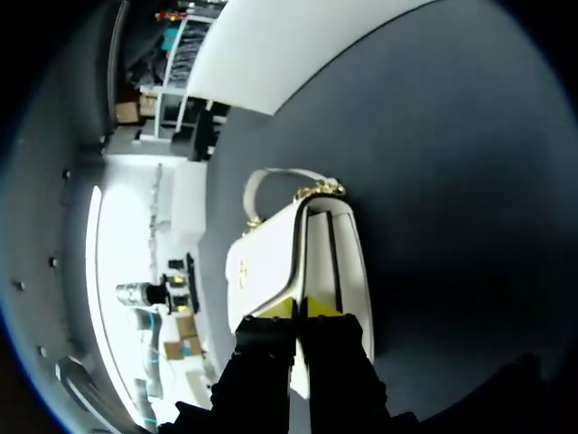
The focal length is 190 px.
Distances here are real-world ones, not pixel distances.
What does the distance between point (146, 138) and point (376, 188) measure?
12.799 feet

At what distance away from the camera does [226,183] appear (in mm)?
470

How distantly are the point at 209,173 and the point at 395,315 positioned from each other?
2.561ft

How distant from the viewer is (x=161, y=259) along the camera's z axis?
85.72 inches

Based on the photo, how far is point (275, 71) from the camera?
0.612 ft

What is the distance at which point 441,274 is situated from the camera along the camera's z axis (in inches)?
3.66

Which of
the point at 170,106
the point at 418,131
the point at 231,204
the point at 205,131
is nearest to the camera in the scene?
the point at 418,131

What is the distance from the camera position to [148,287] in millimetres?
471

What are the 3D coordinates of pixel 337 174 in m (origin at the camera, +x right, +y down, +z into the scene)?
(0.036, -0.045, 0.169)

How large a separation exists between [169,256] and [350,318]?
290.9 centimetres

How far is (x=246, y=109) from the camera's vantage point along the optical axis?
0.40 metres

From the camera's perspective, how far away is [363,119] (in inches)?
5.63

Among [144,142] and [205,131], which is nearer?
[205,131]

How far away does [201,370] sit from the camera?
6.951 ft

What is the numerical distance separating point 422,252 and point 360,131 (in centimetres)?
11.0

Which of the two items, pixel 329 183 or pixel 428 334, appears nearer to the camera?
pixel 428 334

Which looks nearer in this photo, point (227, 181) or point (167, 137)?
point (227, 181)

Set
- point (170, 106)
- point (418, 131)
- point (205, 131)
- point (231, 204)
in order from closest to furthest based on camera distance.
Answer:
point (418, 131), point (231, 204), point (205, 131), point (170, 106)

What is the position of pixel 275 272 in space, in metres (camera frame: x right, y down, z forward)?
(-0.017, 0.034, 0.133)

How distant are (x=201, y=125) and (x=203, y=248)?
163.0 centimetres

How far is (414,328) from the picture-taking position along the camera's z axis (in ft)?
0.33

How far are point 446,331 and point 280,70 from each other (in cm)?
30.8

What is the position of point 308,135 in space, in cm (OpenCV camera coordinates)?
(1.1, -10.2, 20.3)
